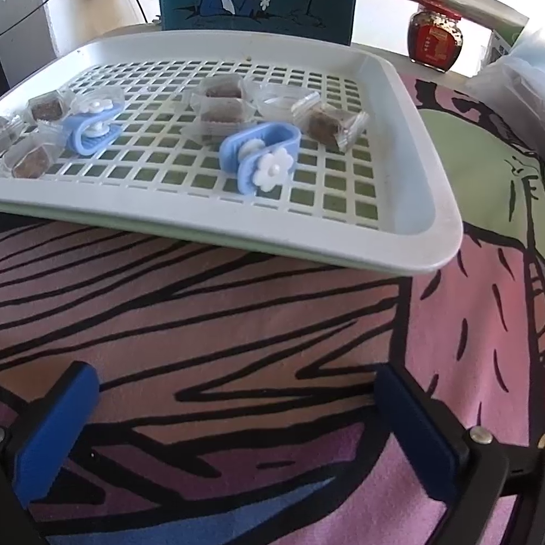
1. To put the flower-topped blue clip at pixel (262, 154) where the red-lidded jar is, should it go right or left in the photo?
right
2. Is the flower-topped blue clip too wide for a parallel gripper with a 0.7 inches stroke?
yes
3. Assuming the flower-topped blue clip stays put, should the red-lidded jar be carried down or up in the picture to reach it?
down
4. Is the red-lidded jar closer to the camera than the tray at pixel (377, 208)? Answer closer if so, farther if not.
farther
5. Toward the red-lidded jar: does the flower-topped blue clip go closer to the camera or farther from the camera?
farther
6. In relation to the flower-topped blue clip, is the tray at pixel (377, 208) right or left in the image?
right
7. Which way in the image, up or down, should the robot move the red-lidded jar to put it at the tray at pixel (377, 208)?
down
